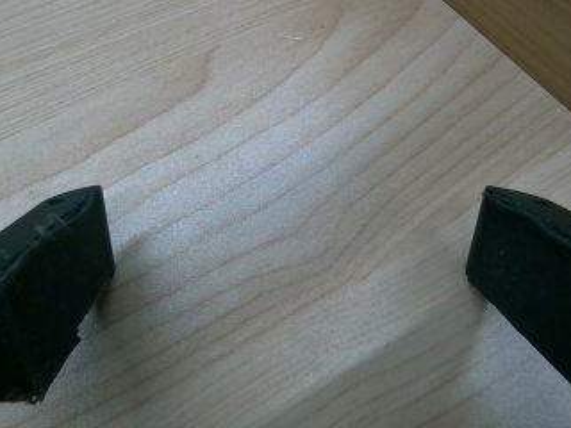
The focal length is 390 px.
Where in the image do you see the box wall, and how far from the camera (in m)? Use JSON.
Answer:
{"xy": [562, 61], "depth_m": 0.115}

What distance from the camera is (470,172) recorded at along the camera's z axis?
11.0 centimetres

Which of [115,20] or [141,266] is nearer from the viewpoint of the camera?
[141,266]

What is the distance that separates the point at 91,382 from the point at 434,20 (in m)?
0.15

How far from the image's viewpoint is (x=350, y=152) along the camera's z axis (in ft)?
0.36

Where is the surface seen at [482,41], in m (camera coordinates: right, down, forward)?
(0.064, -0.056, 0.130)

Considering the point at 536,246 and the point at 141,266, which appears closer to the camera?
the point at 536,246

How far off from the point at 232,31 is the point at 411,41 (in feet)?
0.19

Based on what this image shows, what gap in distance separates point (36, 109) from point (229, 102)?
58 mm

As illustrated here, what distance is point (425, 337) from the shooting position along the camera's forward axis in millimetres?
92

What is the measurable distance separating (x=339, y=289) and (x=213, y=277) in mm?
31

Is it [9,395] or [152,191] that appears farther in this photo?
[152,191]

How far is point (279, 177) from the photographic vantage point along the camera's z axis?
106mm

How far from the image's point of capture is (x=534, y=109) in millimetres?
120

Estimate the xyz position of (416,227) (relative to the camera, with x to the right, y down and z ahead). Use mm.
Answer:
(34, 4, 102)

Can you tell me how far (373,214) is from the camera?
103mm

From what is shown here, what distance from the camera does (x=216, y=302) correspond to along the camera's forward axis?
9.2 centimetres

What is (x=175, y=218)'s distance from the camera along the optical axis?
100 mm
